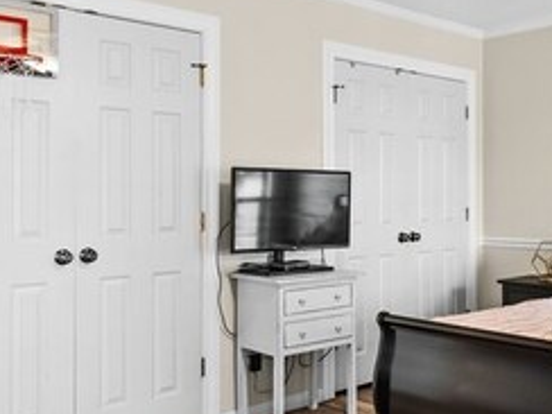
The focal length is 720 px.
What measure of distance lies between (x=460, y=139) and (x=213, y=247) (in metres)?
2.21

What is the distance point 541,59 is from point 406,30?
3.32 ft

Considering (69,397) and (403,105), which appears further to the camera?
(403,105)

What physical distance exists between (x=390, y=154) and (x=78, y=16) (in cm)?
210

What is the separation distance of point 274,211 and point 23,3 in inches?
60.3

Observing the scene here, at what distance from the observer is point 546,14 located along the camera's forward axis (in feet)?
15.7

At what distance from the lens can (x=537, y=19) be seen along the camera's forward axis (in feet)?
16.0

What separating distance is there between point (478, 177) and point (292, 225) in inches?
77.0

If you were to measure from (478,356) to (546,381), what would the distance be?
330 millimetres

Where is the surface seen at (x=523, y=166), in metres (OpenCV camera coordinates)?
(1.82, -0.30, 5.06)

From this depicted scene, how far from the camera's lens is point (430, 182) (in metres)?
5.06

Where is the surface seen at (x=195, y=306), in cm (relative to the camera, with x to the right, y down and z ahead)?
(-40, 53, 401)

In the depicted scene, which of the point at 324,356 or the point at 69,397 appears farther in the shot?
the point at 324,356

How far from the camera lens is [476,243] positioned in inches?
211

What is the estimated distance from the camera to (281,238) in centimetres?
405

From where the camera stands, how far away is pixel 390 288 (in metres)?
4.83

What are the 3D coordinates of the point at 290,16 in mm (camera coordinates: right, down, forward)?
(106, -1131, 4347)

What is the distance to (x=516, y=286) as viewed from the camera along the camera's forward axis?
4548 millimetres

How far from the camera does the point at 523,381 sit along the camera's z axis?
98.6 inches

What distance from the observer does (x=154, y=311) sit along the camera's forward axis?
390 centimetres
